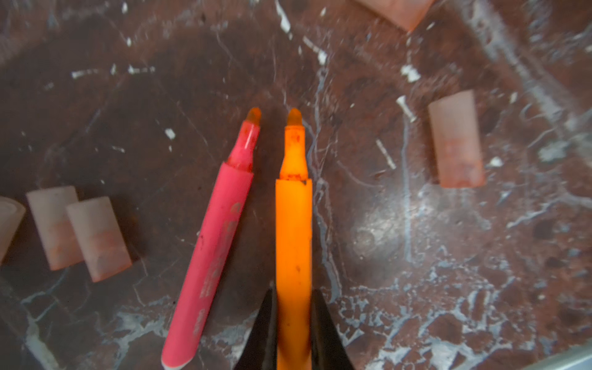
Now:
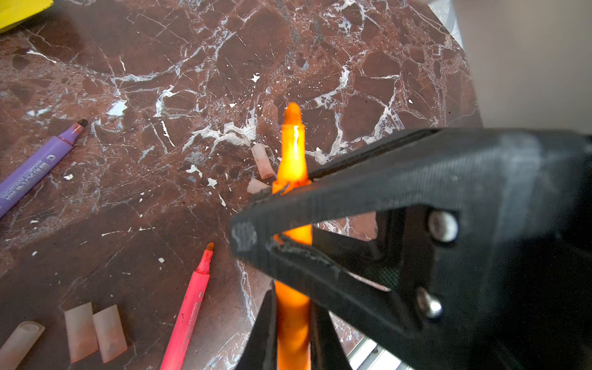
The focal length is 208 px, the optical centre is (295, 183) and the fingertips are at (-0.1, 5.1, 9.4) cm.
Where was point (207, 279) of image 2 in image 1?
[248, 181]
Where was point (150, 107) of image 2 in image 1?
out of view
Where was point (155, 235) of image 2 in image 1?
[157, 84]
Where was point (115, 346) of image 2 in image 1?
[107, 260]
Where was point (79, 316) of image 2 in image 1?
[49, 204]
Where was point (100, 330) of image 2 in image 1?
[82, 232]
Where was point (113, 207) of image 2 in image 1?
[80, 22]
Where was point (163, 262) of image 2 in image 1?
[174, 139]
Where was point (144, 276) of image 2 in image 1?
[145, 159]
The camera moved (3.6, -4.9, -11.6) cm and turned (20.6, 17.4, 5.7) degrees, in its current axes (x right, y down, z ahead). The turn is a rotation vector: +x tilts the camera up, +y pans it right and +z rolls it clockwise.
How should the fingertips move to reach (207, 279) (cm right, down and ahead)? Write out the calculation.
In image 1: (248, 181)
Lens distortion: small
With the camera's turn undone = (248, 181) rotated by (-20.6, -17.4, -5.7) degrees = (171, 274)
Parallax in x = 171 − 207 = -36 px
Pixels from centre = 171 − 295 = -124 px
Depth = (focal length × move right − pixels from centre × move ahead) ÷ parallax = (208 × 3.6 − (-124) × (-11.6)) ÷ (-36) = (748.8 − 1438.4) ÷ (-36) = -689.6 ÷ (-36) = 19.2 cm
Right of the camera ≈ -8.1 cm
Down from the camera ≈ 8.3 cm
From the fingertips = (right, down, depth) − fingertips = (-8.1, 8.3, 19.2) − (-0.1, 5.1, 9.4) = (-8.0, 3.2, 9.8) cm
Between the fingers? no
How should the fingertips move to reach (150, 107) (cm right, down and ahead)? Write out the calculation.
In image 1: out of view, so can't triangulate
Estimated depth ≈ 23.2 cm
Right of the camera ≈ -16.2 cm
Down from the camera ≈ -8.0 cm
From the fingertips = (right, down, depth) − fingertips = (-16.2, -8.0, 23.2) − (-0.1, 5.1, 9.4) = (-16.1, -13.1, 13.8) cm
Between the fingers? no
